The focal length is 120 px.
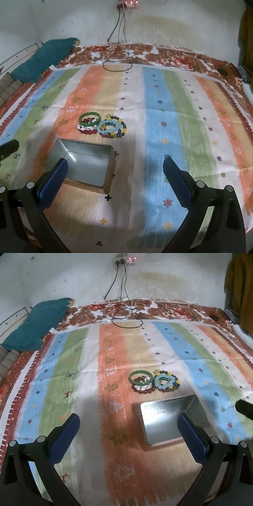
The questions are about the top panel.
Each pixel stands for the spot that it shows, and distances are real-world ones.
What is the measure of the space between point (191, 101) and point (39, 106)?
0.665 m

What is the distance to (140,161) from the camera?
286mm

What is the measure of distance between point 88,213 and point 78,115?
0.308m

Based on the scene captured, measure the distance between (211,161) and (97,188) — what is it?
318 millimetres

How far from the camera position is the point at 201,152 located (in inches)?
11.80

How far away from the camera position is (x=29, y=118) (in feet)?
1.242

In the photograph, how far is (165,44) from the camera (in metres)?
0.806

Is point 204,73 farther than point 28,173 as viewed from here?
Yes

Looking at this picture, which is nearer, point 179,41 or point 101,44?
point 179,41

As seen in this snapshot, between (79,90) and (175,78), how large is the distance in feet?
1.646

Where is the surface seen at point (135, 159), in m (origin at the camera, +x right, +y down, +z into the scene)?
(0.023, 0.083, 0.291)

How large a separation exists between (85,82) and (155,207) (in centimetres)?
57.2

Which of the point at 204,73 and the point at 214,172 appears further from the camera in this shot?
the point at 204,73

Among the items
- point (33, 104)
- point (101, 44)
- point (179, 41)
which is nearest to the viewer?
point (33, 104)

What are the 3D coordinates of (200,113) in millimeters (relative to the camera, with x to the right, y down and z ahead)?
(294, -51, 410)

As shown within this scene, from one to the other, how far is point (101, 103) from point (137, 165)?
0.856 ft

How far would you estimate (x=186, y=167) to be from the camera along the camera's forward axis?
0.894 feet

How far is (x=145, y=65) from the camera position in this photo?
666 millimetres

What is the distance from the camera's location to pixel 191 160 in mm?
286

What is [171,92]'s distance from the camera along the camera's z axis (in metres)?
0.490

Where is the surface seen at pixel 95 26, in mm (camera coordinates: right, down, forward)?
(-242, -864, 736)

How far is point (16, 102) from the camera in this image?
457mm

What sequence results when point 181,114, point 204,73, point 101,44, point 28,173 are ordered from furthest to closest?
point 101,44 → point 204,73 → point 181,114 → point 28,173
